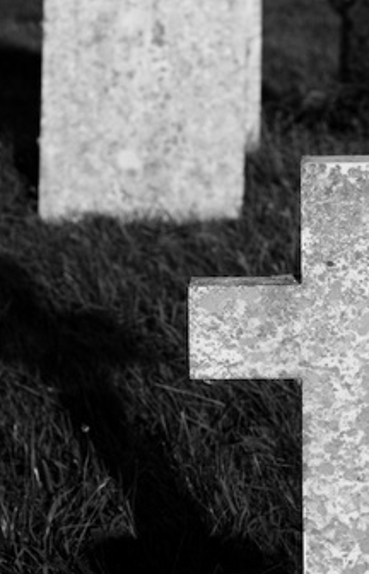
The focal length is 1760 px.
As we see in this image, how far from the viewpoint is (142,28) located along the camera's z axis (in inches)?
269

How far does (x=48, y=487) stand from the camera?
384cm

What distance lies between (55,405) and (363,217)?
6.62ft

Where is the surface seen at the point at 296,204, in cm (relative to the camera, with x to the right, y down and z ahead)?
(41, -30, 639)

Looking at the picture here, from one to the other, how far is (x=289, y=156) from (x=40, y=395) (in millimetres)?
3080

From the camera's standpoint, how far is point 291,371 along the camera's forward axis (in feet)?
8.64

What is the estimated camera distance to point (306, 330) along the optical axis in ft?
8.57

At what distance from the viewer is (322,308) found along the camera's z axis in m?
2.60

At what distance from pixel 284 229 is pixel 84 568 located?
2706 millimetres

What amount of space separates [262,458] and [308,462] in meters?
1.40

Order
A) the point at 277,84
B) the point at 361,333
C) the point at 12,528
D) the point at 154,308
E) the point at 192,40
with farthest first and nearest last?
the point at 277,84 → the point at 192,40 → the point at 154,308 → the point at 12,528 → the point at 361,333

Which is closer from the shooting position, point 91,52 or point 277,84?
point 91,52

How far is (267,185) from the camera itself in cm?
701

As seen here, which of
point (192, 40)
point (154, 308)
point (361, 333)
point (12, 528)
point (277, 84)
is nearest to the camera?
point (361, 333)

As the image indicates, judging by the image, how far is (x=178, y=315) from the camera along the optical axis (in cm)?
509

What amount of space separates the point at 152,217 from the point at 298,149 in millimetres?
943

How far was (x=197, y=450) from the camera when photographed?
13.4ft

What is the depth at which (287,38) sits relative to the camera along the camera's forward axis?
40.8 ft

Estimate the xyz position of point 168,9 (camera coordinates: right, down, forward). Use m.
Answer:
(-0.06, -1.06, 6.81)

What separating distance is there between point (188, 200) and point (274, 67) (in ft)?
14.4

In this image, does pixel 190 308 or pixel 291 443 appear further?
pixel 291 443

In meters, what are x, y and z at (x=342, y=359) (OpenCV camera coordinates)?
(0.23, 0.11, 2.61)

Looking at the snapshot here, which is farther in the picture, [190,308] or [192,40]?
[192,40]
